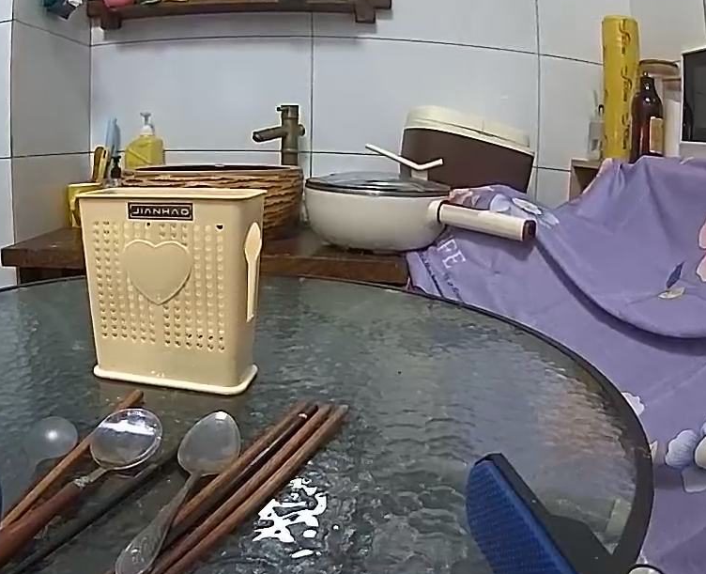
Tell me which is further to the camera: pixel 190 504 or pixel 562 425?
pixel 562 425

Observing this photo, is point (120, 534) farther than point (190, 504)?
No

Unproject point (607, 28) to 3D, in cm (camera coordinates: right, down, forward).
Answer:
(65.5, -61.4, 122.4)

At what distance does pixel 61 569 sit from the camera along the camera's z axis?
0.227 meters

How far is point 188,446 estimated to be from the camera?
343 millimetres

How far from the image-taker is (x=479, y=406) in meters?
0.460

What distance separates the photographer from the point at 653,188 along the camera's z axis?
1.007m

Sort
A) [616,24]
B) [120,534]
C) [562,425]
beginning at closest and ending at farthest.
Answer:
[120,534], [562,425], [616,24]

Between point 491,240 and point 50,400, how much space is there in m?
0.785

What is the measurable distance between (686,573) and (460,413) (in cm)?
39.2

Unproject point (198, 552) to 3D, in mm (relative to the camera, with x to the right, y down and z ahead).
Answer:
(-71, 130, 254)

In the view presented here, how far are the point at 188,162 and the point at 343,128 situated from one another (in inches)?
16.06

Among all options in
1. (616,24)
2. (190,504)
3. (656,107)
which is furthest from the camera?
(616,24)

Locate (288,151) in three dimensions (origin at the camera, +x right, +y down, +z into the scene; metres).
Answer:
(-0.147, -0.322, 1.352)

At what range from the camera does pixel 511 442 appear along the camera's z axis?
0.402m

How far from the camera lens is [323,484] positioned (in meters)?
0.336

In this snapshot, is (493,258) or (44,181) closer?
(493,258)

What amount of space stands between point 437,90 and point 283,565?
133.6 cm

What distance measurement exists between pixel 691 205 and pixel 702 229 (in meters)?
0.076

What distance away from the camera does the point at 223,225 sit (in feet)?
1.348

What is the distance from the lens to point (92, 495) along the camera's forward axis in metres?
0.291

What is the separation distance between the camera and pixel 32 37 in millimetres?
1039

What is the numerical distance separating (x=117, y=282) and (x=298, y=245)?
2.274 feet
